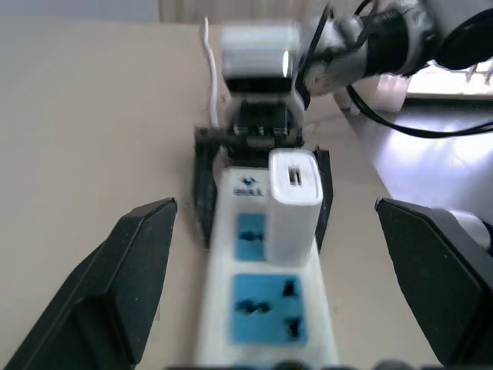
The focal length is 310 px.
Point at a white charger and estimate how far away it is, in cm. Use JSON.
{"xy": [296, 192], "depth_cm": 13.4}
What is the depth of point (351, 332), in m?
0.166
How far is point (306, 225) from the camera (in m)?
0.138
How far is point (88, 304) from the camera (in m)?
0.058
